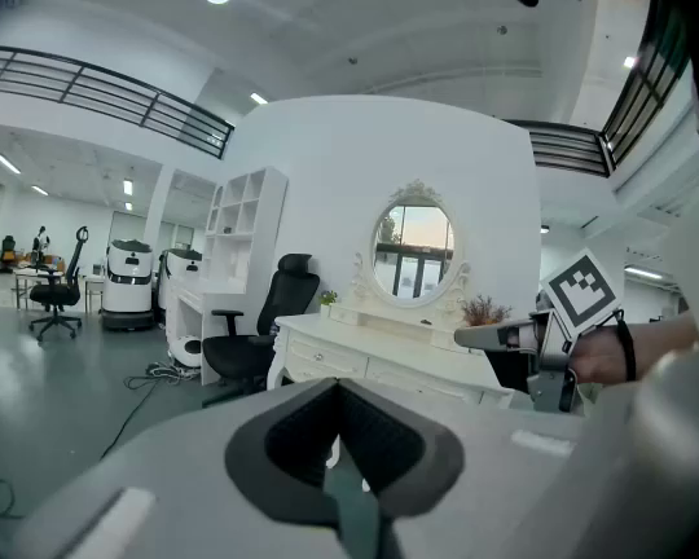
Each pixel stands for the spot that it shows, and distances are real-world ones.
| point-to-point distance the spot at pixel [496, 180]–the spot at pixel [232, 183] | 2.29 m |
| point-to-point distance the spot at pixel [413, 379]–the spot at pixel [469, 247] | 0.71 m |
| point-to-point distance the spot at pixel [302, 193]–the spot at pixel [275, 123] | 1.44 m |
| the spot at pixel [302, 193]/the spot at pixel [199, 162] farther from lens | the spot at pixel [199, 162] |
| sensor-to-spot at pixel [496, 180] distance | 0.86 m |
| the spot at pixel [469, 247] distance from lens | 0.91 m |
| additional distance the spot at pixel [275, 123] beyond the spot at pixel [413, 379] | 1.42 m |
